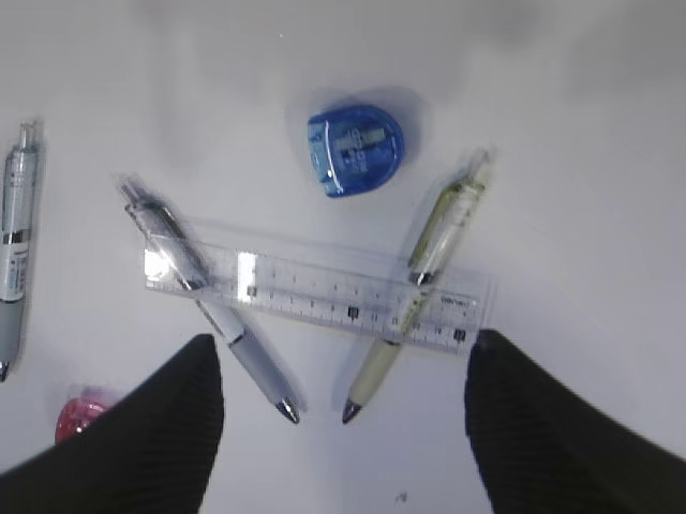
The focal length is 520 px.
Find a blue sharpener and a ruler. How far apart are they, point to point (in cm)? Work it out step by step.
Blue sharpener: at (356, 141), depth ≈ 22.0 cm
Ruler: at (346, 300), depth ≈ 25.3 cm
Gap across the image ≈ 7.1 cm
Depth gap = 25.3 - 22.0 = 3.3 cm
Total distance = √(gap across the image² + depth gap²) = √(7.1² + 3.3²) = 7.8 cm
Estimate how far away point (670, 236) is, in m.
0.23
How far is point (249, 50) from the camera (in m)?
0.24
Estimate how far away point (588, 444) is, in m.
0.07
